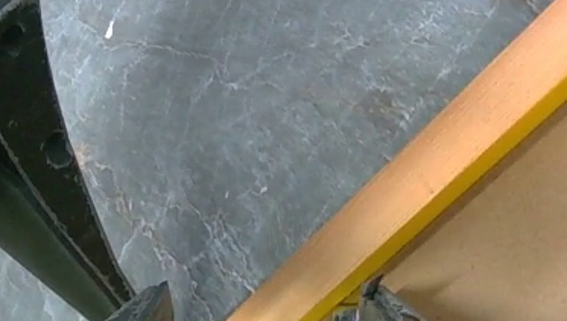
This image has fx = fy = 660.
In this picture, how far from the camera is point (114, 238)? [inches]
about 9.6 inches
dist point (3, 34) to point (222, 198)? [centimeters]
about 9.4 centimeters
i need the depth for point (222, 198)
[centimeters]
about 21.3 centimeters
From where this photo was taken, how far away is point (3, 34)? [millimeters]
about 135 millimeters
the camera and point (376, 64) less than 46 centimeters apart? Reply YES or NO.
YES
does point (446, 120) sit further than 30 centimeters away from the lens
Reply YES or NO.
NO
